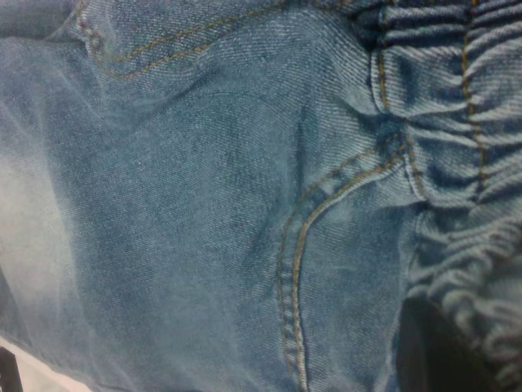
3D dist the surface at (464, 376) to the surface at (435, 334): 0.015 m
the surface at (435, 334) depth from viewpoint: 0.104 m
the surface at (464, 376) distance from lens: 0.089 m
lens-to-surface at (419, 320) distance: 0.113 m
